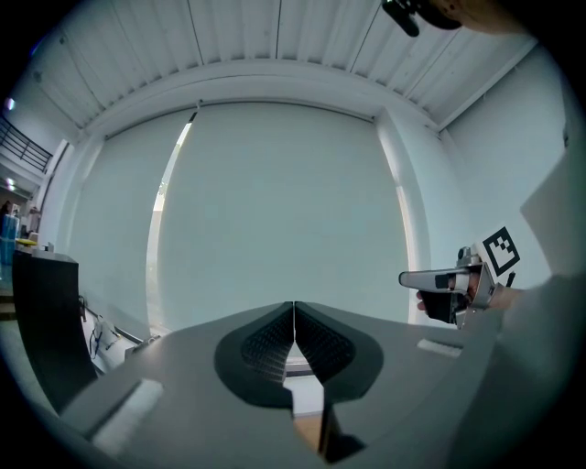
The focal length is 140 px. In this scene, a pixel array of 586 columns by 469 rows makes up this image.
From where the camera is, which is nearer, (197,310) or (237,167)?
(197,310)

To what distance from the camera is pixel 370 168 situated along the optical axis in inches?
35.86

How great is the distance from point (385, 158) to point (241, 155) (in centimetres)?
114.5

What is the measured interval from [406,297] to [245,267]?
1.084 meters

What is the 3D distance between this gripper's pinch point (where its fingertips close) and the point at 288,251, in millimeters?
649

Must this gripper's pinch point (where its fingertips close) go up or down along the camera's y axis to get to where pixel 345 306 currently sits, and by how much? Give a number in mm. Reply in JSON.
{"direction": "down", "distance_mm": 371}

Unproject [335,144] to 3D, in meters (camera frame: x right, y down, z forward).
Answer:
(0.332, -0.676, 0.926)

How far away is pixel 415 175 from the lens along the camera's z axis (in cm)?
73.4

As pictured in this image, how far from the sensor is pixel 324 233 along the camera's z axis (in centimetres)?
78.8

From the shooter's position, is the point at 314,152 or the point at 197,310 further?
the point at 314,152

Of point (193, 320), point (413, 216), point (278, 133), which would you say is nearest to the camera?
point (193, 320)

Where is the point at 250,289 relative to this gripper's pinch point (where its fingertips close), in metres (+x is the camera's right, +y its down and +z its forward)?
(-0.234, 0.259, 0.593)

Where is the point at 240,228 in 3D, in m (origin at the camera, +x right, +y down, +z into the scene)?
(-0.294, -0.023, 0.756)

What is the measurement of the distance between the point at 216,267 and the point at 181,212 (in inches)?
16.80

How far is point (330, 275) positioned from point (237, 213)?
25.19 inches

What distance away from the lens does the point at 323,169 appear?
86.9 cm

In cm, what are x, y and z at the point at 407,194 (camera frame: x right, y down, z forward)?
(83.6, -27.4, 80.8)

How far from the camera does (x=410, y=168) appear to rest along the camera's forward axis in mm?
768

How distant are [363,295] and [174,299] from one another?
114.5 centimetres

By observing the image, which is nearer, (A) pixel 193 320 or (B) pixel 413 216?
(A) pixel 193 320

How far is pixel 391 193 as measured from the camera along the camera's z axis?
2.887ft

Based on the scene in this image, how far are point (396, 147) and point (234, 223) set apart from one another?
1347 mm

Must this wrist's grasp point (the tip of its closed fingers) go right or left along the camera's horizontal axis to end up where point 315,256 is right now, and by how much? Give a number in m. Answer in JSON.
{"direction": "right", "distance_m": 0.123}

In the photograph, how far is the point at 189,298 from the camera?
0.657 m

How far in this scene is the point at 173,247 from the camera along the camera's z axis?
27.18 inches

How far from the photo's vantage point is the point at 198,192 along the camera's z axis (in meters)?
0.762

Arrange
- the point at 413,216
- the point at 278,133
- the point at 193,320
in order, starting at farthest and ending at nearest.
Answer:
the point at 278,133 > the point at 413,216 > the point at 193,320
